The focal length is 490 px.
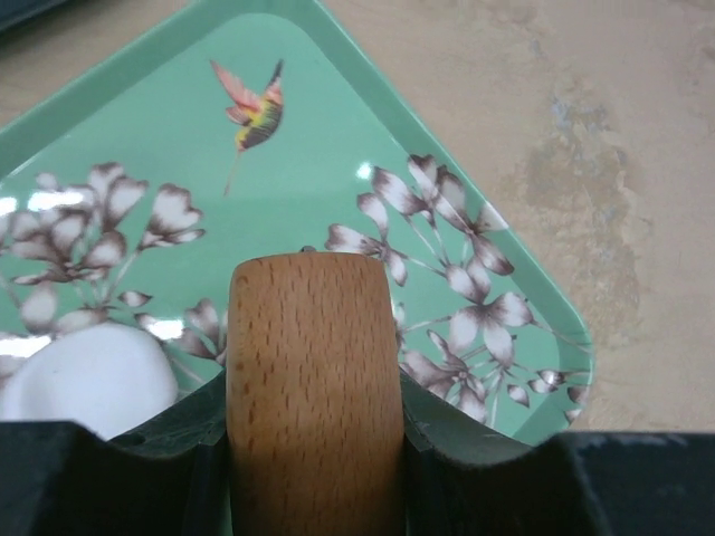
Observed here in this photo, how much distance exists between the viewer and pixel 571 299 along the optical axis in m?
0.314

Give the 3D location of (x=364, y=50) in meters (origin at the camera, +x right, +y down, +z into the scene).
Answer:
(0.004, -0.130, 0.293)

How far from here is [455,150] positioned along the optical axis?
0.303m

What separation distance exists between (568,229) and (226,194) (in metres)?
0.214

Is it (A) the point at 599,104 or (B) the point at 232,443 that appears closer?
(B) the point at 232,443

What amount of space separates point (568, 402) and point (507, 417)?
0.133ft

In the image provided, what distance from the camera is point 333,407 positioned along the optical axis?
0.074 m

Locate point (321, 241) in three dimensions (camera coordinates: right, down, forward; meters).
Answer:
(-0.021, -0.015, 0.272)

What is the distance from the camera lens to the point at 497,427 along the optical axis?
29.1 centimetres

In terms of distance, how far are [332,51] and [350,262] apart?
23.2 centimetres

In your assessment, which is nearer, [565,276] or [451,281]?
[451,281]

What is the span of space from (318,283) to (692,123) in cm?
38.3

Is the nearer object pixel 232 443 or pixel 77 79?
pixel 232 443

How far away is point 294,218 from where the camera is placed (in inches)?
10.58

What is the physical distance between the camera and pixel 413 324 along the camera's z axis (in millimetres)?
282

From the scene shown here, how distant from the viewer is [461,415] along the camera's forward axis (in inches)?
3.57

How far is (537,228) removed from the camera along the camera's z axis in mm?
313

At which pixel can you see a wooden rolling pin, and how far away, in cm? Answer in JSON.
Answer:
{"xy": [313, 335], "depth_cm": 7.7}
